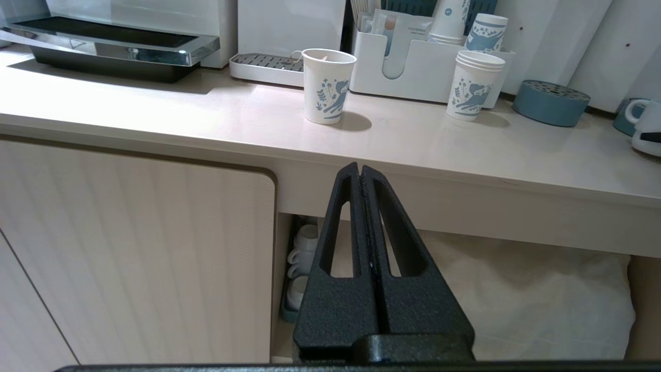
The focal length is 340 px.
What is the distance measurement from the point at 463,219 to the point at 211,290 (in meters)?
0.41

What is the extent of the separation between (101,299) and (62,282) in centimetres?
6.6

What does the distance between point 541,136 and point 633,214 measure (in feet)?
0.57

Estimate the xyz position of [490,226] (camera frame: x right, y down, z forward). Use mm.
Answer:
(222, 53, 477)

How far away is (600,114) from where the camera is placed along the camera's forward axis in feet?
2.36

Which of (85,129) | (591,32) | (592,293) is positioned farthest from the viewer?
(592,293)

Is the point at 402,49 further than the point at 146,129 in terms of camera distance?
Yes

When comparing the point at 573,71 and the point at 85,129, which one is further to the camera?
the point at 573,71

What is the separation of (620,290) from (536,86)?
500 mm

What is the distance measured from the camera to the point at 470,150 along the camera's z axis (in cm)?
47.9

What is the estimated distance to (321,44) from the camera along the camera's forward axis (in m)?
0.64

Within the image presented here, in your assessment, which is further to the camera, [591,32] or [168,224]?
[591,32]

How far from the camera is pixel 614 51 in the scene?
65.7 centimetres

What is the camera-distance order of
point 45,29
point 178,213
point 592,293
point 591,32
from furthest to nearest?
point 592,293 → point 591,32 → point 45,29 → point 178,213

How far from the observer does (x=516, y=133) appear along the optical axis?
0.56 m

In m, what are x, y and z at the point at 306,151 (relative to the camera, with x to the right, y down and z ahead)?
(-0.032, -0.045, 0.413)

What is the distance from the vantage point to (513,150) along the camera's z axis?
0.50 m

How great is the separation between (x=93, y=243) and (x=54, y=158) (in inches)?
5.80

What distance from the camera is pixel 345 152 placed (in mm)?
425

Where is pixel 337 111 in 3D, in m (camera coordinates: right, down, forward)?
(0.006, -0.108, 0.480)

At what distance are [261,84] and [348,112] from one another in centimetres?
17.3

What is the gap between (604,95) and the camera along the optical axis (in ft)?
2.26

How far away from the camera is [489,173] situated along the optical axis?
0.43m
